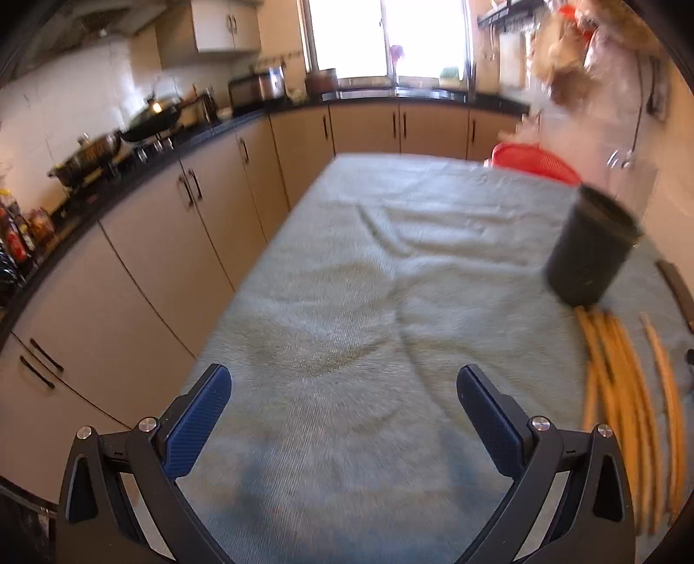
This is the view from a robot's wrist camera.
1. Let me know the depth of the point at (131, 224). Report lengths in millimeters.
Looks like 587 millimeters.
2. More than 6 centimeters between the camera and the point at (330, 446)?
yes
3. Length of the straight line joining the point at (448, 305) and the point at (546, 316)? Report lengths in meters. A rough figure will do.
It comes to 0.10 meters.
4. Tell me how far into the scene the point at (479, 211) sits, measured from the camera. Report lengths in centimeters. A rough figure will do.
Roughly 31 centimeters.
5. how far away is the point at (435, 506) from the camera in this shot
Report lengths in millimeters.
About 104 millimeters from the camera.
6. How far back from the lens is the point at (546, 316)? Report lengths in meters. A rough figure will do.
The depth is 0.19 meters.
